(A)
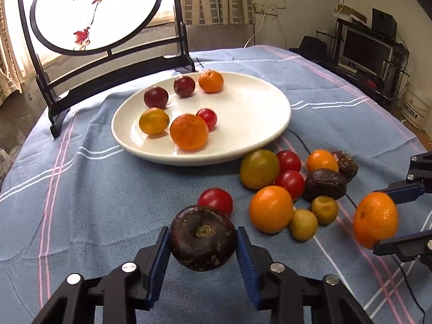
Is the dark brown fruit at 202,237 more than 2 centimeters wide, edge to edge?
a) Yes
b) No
a
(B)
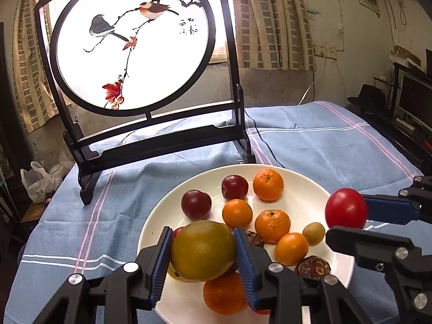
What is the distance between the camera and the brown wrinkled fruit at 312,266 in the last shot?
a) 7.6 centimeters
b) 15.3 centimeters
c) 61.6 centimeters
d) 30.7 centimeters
b
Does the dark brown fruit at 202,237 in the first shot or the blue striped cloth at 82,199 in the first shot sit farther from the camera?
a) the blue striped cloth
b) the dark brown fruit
a
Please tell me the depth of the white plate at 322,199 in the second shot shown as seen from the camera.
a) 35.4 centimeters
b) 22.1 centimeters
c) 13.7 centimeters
b
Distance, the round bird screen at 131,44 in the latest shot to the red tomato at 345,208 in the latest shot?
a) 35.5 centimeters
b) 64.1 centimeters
a
